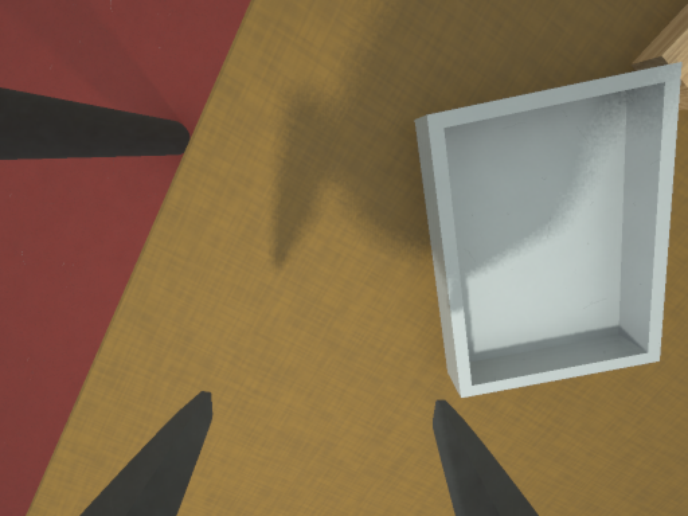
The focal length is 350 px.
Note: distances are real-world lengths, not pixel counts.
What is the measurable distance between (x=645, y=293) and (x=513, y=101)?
0.363 ft

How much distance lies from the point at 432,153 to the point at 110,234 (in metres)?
1.143

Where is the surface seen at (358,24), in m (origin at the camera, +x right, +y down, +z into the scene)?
(0.006, -0.095, 0.145)

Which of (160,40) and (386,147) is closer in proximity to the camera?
(386,147)

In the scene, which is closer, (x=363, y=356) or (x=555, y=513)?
(x=363, y=356)

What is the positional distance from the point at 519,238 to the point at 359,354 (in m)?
0.099

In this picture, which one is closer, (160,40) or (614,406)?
(614,406)

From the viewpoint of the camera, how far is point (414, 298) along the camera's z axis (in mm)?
181

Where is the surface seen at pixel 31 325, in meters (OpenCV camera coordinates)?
(-0.978, 0.212, 1.107)

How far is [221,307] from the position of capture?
179 mm

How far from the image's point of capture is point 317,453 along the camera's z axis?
0.208m

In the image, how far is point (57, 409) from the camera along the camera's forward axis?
119.8 cm

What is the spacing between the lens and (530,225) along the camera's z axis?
168 mm

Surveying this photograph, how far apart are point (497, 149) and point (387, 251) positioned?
67 mm

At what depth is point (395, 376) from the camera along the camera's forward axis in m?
0.194

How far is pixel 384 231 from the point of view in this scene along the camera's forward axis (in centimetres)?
17.0

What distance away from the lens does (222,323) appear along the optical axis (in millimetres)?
181
